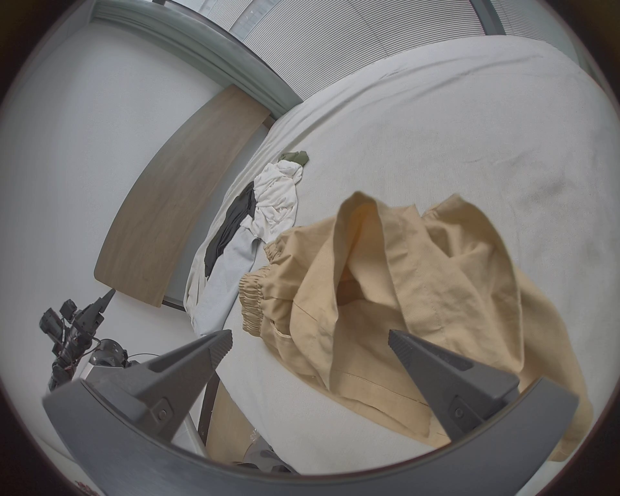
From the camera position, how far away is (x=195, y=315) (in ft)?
1.293

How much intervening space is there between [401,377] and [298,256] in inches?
6.16

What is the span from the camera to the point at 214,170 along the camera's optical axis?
0.843 m

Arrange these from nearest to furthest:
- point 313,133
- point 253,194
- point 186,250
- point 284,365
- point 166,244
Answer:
point 284,365 → point 253,194 → point 313,133 → point 166,244 → point 186,250

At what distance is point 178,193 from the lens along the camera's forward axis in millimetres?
714

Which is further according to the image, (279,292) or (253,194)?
(253,194)

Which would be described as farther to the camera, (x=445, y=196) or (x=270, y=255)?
(x=270, y=255)

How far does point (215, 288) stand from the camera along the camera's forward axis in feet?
1.357

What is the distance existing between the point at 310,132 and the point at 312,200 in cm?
34.7

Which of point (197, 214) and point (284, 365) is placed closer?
point (284, 365)

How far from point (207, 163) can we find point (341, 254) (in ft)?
3.452

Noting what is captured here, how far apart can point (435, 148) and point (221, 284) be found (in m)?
0.536

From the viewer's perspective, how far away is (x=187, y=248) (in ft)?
2.576

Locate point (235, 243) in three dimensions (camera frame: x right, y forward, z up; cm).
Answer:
(-19.7, 42.6, 1.5)

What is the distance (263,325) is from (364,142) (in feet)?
1.198

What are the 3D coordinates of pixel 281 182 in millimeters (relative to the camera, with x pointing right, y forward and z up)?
(-69, 391, 162)

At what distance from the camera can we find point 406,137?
0.229 meters

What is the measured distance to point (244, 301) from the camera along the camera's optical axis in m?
0.171

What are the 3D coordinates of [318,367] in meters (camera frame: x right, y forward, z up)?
(0.007, 0.113, -0.092)

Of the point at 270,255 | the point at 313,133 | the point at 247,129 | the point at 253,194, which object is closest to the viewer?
the point at 270,255

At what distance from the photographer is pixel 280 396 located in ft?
0.603

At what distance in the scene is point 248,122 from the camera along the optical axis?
38.12 inches

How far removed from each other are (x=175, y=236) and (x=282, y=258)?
0.852m
